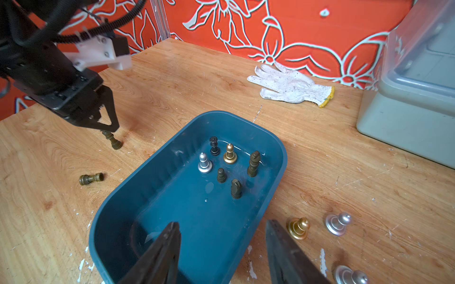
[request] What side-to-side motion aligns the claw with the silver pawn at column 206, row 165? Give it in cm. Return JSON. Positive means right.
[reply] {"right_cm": -3.0}
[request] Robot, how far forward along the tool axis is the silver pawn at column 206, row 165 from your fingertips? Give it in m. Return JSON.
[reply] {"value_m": 0.166}
